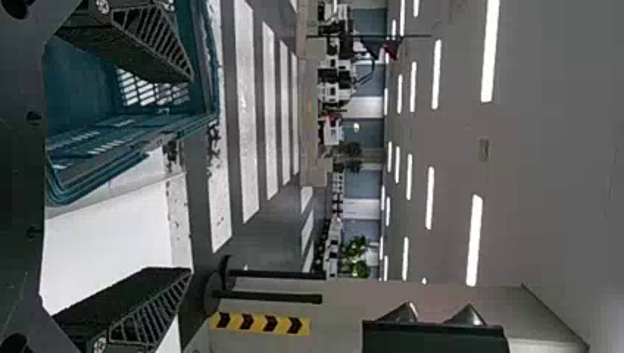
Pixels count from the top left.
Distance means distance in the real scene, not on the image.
**Based on this photo, what's the distance between the spot at pixel column 315, row 99 and the spot at pixel column 250, row 256? Tell me briefly.**
Best guess: 490 cm.

**Need to know the nearer one: the spot at pixel column 315, row 99 or the spot at pixel column 484, row 18. Tell me briefly.**
Closer: the spot at pixel column 484, row 18

**What's the camera depth reading for the spot at pixel column 399, row 189? Answer in a sentence.**
I'd estimate 1010 cm.

**Is the spot at pixel column 250, row 256 more in the foreground than the spot at pixel column 333, row 265?**
yes

**which one closer to camera, the spot at pixel column 189, row 228 or the spot at pixel column 303, row 284? Answer in a sentence.**
The spot at pixel column 189, row 228 is closer to the camera.

